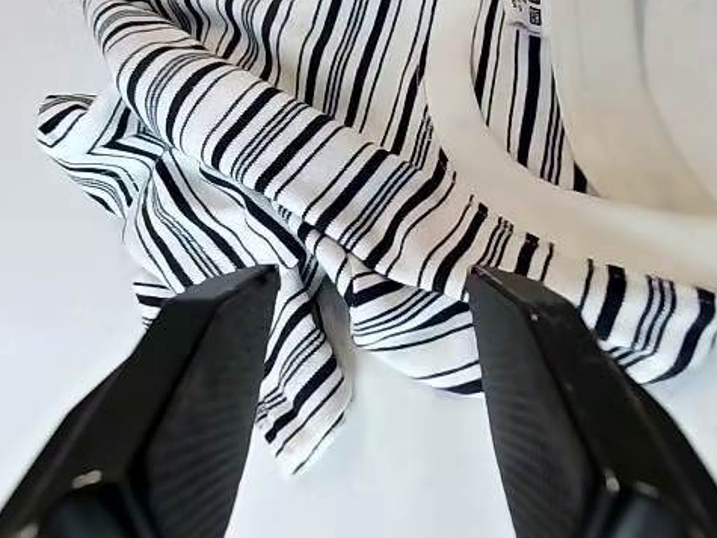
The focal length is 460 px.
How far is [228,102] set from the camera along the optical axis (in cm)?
16.4

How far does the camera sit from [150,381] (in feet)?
0.206

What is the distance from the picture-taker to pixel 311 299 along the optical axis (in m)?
0.164

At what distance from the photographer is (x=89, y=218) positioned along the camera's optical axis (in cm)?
24.6

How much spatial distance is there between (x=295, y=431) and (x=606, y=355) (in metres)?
0.116

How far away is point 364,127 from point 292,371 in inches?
3.83

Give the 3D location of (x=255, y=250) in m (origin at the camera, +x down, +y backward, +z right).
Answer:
(-0.007, -0.172, -0.038)

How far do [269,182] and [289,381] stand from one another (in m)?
0.068

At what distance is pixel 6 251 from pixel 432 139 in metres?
0.255

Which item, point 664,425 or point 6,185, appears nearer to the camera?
point 664,425

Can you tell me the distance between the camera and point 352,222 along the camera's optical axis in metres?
0.149

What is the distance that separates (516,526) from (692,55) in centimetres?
14.8

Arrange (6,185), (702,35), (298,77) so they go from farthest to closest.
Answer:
(6,185)
(298,77)
(702,35)

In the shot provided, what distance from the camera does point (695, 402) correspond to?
0.364 feet

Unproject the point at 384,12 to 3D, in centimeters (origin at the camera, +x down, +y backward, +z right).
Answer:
(-10.9, -19.2, 1.1)

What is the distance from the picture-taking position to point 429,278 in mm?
138

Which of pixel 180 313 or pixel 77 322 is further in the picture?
pixel 77 322

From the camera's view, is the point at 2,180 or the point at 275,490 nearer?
the point at 275,490

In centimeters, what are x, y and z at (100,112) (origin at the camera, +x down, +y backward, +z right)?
(-7.1, -21.4, -11.7)

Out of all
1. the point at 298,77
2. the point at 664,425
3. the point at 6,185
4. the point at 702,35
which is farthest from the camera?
the point at 6,185

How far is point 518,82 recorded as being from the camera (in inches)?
6.16

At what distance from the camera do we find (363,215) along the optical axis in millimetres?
149

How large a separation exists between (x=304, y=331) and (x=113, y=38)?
14.3 cm
